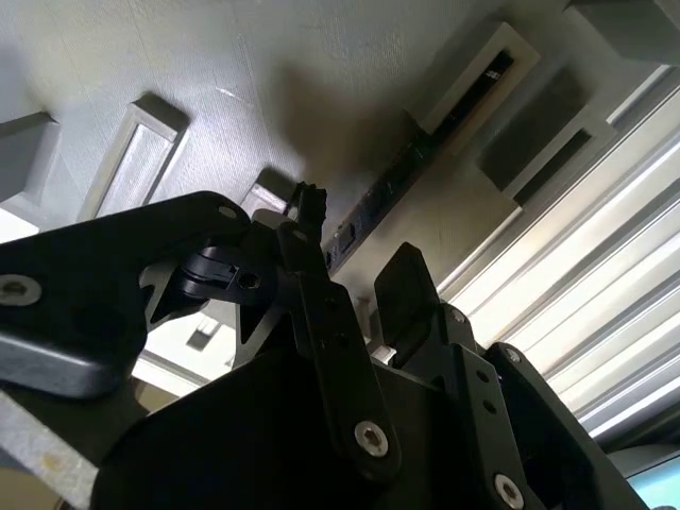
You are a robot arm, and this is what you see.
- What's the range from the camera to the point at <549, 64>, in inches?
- 5.5 inches
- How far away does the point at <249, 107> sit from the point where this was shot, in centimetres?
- 14.5 centimetres
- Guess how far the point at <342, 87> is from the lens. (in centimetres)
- 14.3 centimetres
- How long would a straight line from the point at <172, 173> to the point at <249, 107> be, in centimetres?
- 3.9 centimetres
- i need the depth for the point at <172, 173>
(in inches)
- 6.2 inches
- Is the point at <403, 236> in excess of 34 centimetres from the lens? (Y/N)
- N
